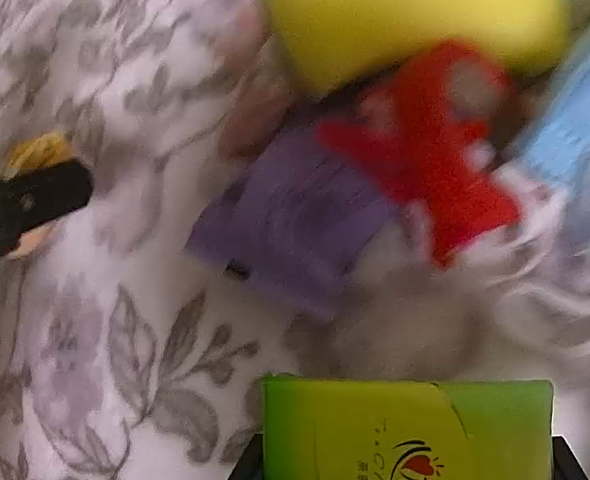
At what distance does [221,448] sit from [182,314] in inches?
2.08

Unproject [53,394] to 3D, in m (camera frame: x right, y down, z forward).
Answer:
(-0.118, 0.066, 0.210)

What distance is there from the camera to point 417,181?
131 mm

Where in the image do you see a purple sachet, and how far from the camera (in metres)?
(286,227), 0.150 metres

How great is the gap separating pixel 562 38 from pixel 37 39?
0.351m

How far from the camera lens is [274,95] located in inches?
6.50

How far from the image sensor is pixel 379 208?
0.156 meters

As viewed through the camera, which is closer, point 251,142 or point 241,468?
point 241,468

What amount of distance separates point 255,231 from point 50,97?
222 millimetres

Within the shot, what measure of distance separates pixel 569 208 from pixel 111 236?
188mm

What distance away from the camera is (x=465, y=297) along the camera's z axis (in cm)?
14.7

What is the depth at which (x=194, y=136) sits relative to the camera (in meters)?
0.217

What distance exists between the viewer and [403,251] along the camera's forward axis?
0.161 m

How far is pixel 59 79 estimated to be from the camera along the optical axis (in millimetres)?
291

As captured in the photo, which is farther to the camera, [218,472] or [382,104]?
[218,472]

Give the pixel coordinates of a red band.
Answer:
(434, 154)

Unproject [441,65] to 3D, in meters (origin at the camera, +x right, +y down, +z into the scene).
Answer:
(0.038, -0.049, 0.128)

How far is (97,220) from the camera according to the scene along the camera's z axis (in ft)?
0.748

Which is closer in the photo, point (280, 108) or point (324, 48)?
point (324, 48)
